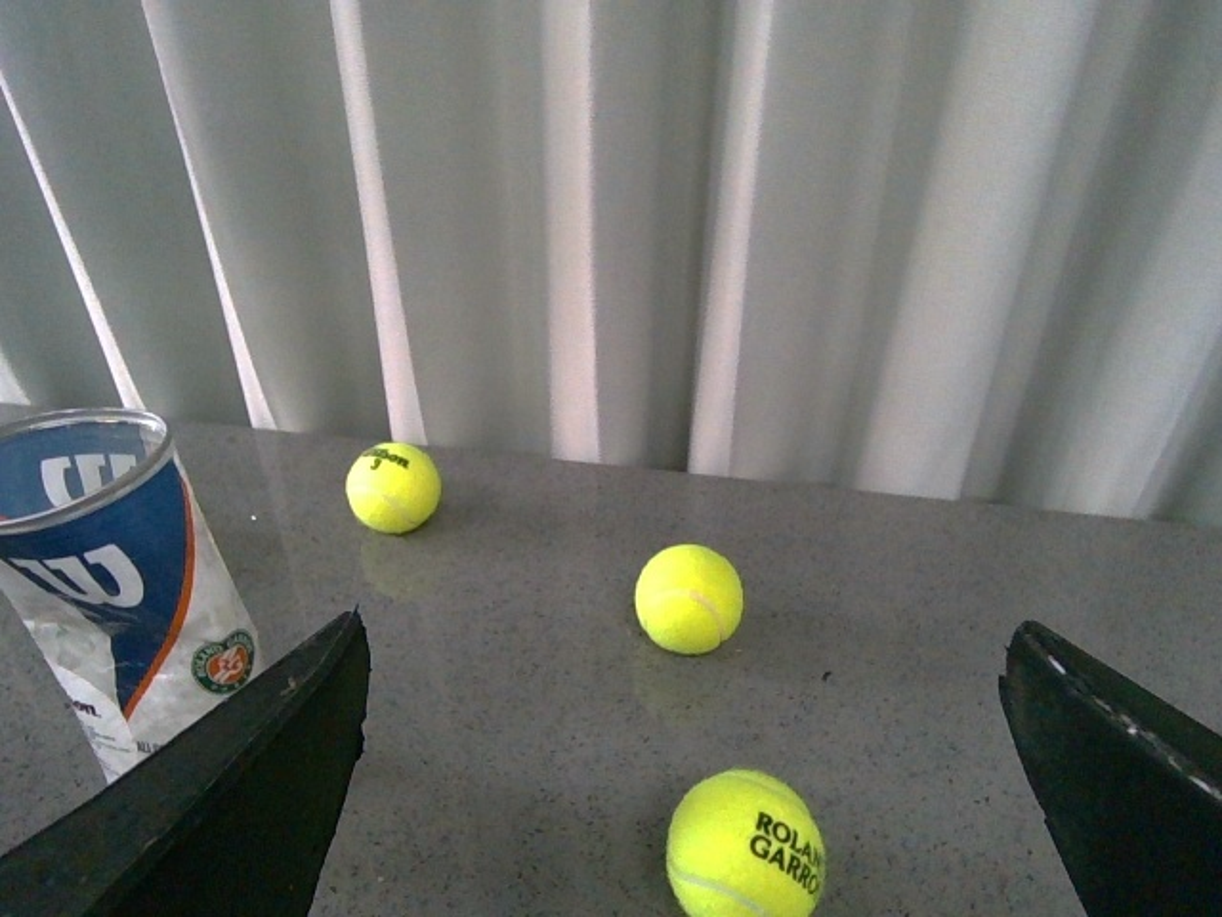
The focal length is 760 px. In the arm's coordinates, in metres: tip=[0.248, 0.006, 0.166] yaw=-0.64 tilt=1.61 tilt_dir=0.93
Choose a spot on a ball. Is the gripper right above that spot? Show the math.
Ball: pixel (745, 845)
Going straight down, the gripper lands: below the image
Error right in the image ≈ 0.041 m
Error up in the image ≈ 0.117 m
Image right, in the arm's axes = (cos(yaw), sin(yaw)) = (cos(-0.64), sin(-0.64)) = (0.802, -0.597)
Image up, in the arm's axes = (-sin(yaw), cos(yaw)) = (0.597, 0.802)
Move = error right × image right + error up × image up = 0.041 × (0.802, -0.597) + 0.117 × (0.597, 0.802) = (0.103, 0.069) m
Target = tip + move = (0.248, 0.006) + (0.103, 0.069) = (0.351, 0.075) m
Distance to move = √(0.103² + 0.069²) = 0.124 m
Lined up (within 0.02 m)? 0.124 ≥ 0.02, so no
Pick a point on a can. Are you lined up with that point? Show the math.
Can: pixel (121, 575)
Going straight down, the gripper lands: below the image
Error right in the image ≈ -0.184 m
Error up in the image ≈ 0.142 m
Image right, in the arm's axes = (cos(yaw), sin(yaw)) = (cos(-0.64), sin(-0.64)) = (0.802, -0.597)
Image up, in the arm's axes = (-sin(yaw), cos(yaw)) = (0.597, 0.802)
Move = error right × image right + error up × image up = -0.184 × (0.802, -0.597) + 0.142 × (0.597, 0.802) = (-0.063, 0.224) m
Target = tip + move = (0.248, 0.006) + (-0.063, 0.224) = (0.185, 0.230) m
Distance to move = √((-0.063)² + 0.224²) = 0.233 m
Lined up (within 0.02 m)? 0.233 ≥ 0.02, so no
